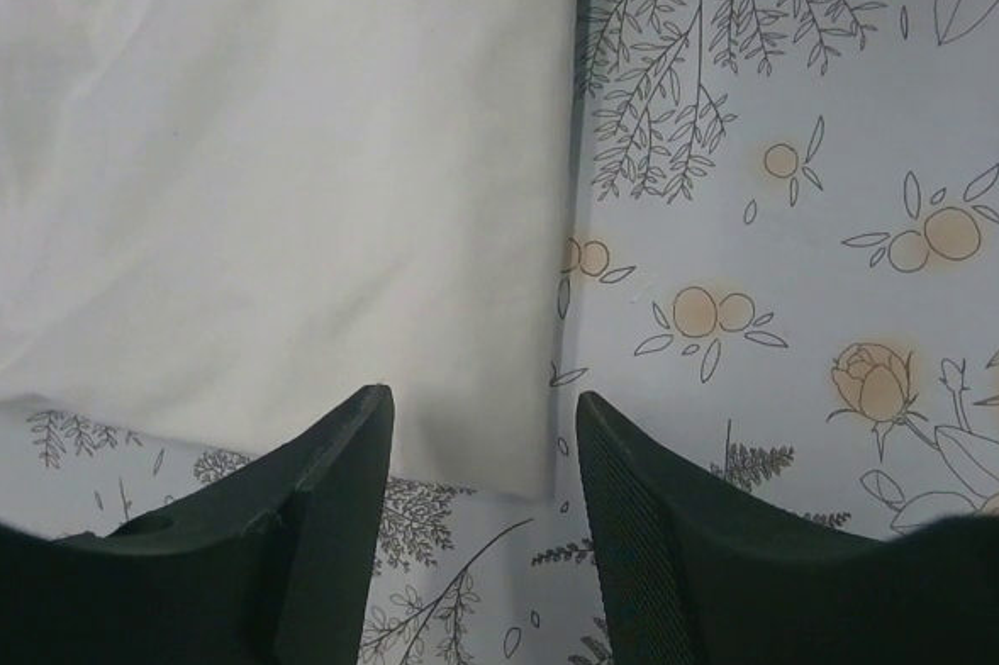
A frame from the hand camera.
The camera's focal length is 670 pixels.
Question: The shirt at (263, 165) — depth?
Answer: about 20.1 centimeters

Question: If you want to line up with the shirt at (263, 165), is it a left or a right move?
Answer: left

